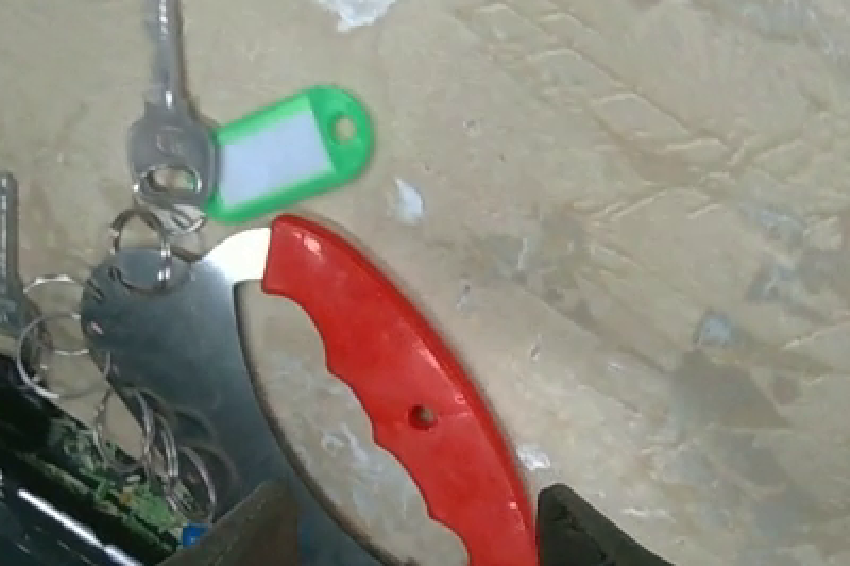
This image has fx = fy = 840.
Distance from the fingertips to the green tag at column 290, row 150: four inches.
The keys at column 164, row 50 lie roughly five inches from the fingertips.
